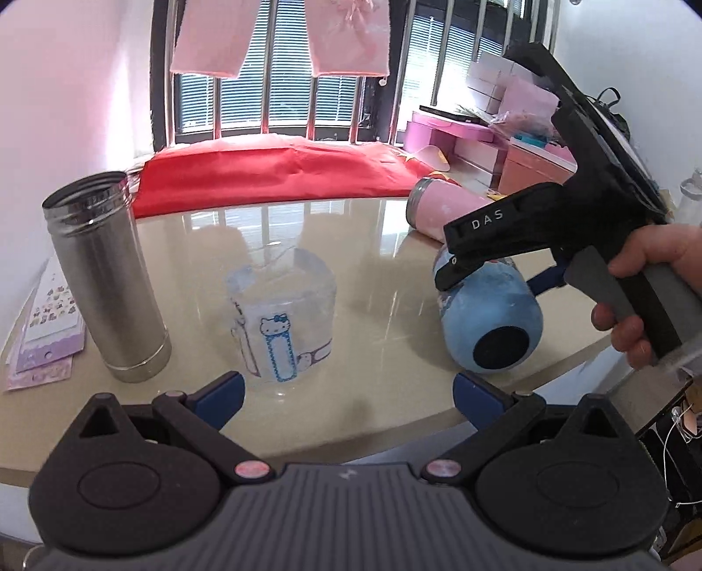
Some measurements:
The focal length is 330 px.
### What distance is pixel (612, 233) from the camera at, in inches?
Looks like 5.7 in.

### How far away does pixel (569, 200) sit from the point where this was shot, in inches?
Roughly 5.8 in from the viewpoint.

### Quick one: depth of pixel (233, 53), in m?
Around 0.561 m.

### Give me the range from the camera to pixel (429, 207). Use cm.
I'd estimate 40.4 cm.

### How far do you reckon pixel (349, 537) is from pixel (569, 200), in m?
Around 0.187 m.

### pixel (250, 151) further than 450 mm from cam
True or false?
true

